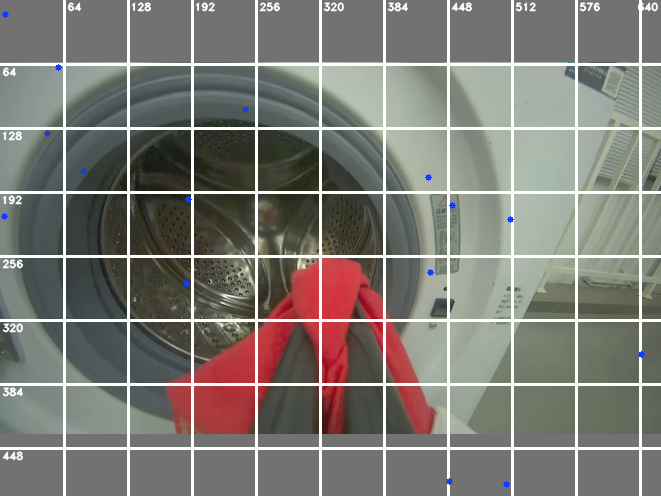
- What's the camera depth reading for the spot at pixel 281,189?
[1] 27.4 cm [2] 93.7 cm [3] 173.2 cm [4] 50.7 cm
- 4
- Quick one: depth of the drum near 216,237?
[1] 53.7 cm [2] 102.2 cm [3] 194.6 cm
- 1
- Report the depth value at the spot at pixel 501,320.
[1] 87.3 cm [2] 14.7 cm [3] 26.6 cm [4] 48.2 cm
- 3
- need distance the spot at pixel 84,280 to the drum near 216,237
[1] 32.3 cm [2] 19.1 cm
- 1
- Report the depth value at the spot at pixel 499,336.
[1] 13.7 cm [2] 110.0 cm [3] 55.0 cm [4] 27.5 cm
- 4
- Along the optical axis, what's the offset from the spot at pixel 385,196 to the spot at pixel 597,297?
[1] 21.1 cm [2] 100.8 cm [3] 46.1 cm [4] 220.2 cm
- 2
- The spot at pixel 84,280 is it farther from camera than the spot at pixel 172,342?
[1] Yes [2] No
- 2
